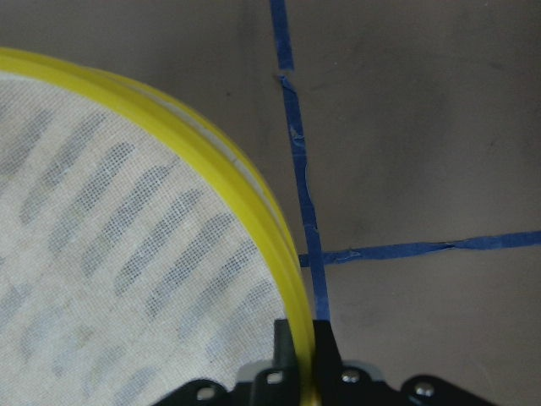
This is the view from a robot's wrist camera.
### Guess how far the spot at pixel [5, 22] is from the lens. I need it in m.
0.290 m.

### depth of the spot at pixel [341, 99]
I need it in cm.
26.3 cm.

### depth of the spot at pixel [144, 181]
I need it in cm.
16.4 cm.

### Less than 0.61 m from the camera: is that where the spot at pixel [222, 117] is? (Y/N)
Y.

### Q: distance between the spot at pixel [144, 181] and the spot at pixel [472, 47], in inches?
8.5 in.

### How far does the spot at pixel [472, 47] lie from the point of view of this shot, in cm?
24.5 cm.

